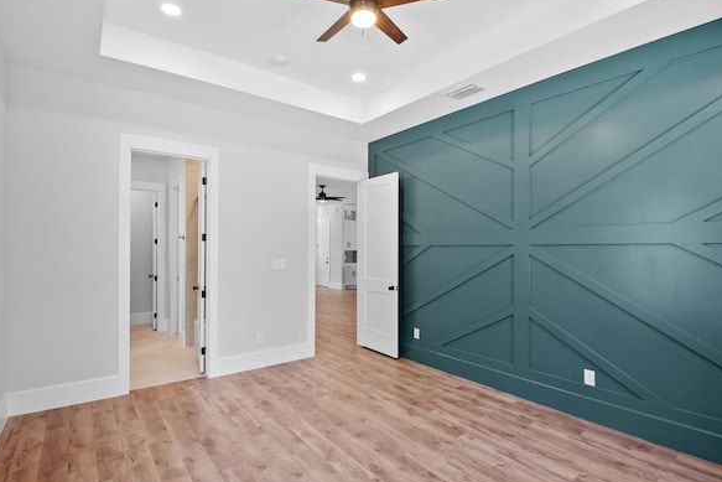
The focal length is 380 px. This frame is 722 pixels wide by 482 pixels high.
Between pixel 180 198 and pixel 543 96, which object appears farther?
pixel 180 198

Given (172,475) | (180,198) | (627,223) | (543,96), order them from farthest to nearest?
(180,198) → (543,96) → (627,223) → (172,475)

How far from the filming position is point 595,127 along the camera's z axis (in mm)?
3241

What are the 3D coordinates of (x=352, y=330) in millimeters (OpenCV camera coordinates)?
(-152, 1556, 6563)

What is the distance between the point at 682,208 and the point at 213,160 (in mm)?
4277

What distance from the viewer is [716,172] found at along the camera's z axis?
2626mm

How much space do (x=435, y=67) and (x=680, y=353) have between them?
322 centimetres

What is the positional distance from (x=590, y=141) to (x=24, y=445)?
4978mm

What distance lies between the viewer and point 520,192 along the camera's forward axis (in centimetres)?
374

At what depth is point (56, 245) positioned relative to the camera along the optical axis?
11.0 feet

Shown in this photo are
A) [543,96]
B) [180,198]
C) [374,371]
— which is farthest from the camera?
[180,198]

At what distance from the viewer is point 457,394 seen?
12.2 feet

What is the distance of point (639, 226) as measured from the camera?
2956 mm

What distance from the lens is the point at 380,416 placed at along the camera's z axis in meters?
3.20

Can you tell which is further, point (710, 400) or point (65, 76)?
point (65, 76)

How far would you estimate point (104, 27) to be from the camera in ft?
10.4

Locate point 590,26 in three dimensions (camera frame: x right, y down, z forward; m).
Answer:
(1.64, -1.53, 2.75)

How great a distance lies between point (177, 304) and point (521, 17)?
586cm

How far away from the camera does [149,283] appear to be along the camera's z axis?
22.8ft

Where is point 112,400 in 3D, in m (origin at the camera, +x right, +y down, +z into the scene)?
(-2.30, 1.48, 3.48)

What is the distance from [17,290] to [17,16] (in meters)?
2.11

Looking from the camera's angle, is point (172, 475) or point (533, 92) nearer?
point (172, 475)

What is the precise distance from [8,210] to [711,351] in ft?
18.0
